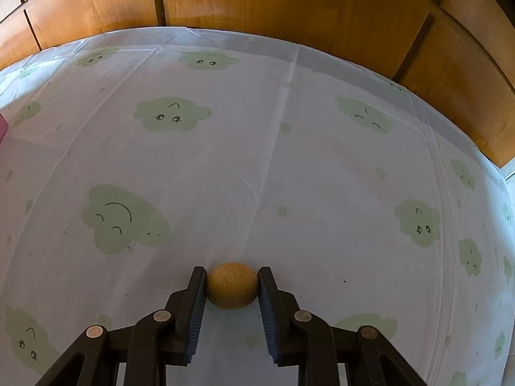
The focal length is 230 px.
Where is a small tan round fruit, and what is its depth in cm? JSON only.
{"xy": [233, 286], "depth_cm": 10.5}
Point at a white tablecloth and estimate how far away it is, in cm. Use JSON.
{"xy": [273, 159], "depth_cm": 15.5}
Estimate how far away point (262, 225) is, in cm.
13.7
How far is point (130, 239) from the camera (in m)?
0.128
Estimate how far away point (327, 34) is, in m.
0.213
